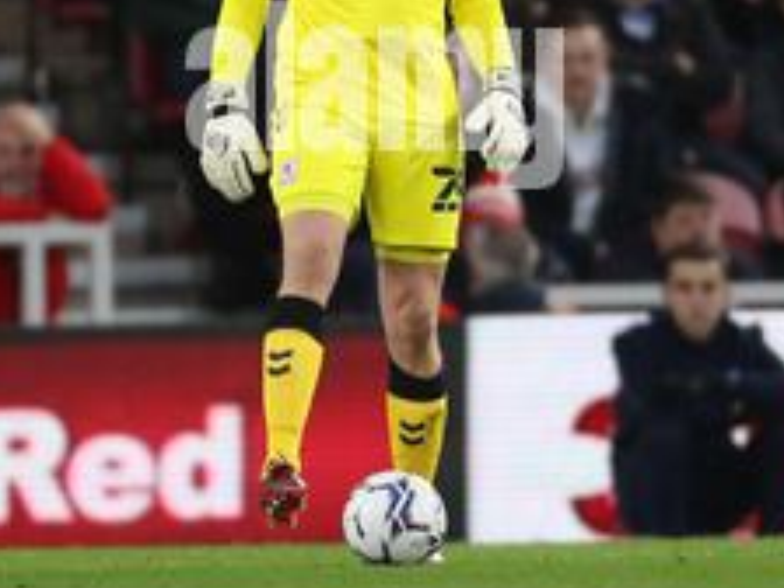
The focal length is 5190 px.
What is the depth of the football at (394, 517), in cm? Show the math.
Opposite edges: (341, 517), (447, 517)
True span: about 27.5 cm
Span in pixels = 447 - 341 = 106 px
Distance = focal length * true span / span in pixels = 5190 * 27.5 / 106 = 1346.5 cm
